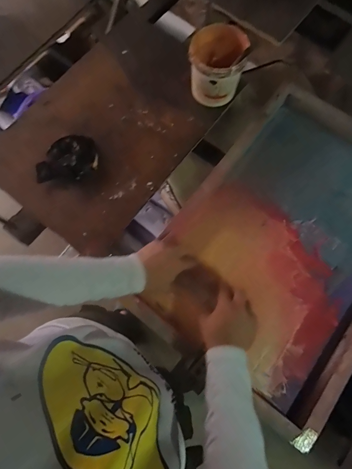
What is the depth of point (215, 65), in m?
0.61
